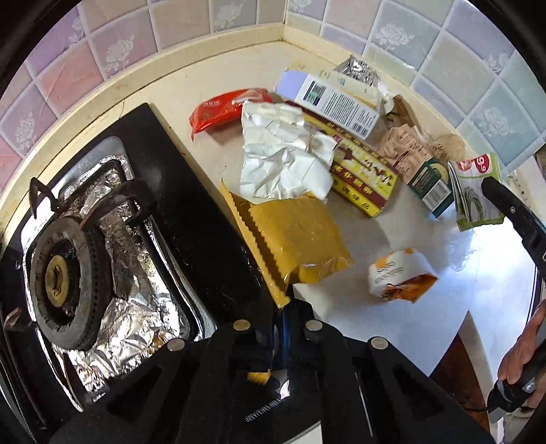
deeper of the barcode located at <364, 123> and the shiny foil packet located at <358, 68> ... The shiny foil packet
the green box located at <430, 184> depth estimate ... 18 centimeters
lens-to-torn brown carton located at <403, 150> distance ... 18 centimeters
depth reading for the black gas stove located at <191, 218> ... 16 centimeters
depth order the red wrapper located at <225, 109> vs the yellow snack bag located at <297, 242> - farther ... The red wrapper
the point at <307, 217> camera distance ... 11 centimeters
